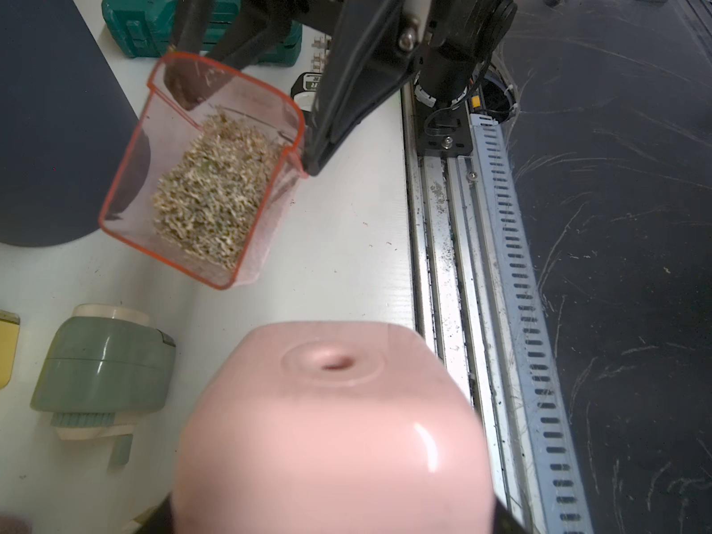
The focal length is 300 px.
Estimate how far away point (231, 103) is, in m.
0.119
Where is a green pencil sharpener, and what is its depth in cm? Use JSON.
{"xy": [105, 375], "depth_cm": 19.2}
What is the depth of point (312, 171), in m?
0.118
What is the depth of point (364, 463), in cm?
4.7
